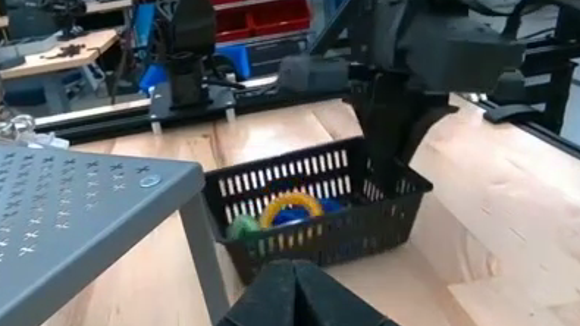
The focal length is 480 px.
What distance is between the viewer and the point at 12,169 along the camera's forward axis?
240mm

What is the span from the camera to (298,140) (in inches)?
23.28

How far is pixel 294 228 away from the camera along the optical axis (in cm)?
32.7

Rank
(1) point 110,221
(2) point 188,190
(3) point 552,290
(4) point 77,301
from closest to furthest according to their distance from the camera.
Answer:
(1) point 110,221 < (2) point 188,190 < (3) point 552,290 < (4) point 77,301

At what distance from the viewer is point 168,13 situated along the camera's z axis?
61.4 cm

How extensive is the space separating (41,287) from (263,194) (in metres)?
0.27

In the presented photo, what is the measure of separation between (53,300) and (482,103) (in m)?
0.60

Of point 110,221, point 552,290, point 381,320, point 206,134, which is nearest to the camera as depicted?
point 381,320

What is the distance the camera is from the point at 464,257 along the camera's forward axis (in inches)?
13.82

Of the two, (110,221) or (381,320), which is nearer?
(381,320)

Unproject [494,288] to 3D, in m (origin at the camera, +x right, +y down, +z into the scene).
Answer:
(0.134, 0.083, 0.319)

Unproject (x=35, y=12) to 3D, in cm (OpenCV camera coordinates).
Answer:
(-127.1, -75.2, 232.8)

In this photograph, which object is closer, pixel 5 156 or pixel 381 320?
pixel 381 320

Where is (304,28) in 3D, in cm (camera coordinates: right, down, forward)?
(10.2, -102.8, 378.1)

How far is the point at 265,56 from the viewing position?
363.3 cm

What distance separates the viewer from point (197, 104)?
0.69m

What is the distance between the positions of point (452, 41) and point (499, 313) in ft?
0.55

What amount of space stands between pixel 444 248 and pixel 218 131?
1.230 ft

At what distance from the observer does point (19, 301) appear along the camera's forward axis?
13.3 centimetres

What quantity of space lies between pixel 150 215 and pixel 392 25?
22.5 cm

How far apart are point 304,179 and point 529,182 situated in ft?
0.66

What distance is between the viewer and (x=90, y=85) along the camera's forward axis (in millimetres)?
2505

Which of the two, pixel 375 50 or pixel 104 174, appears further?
pixel 375 50
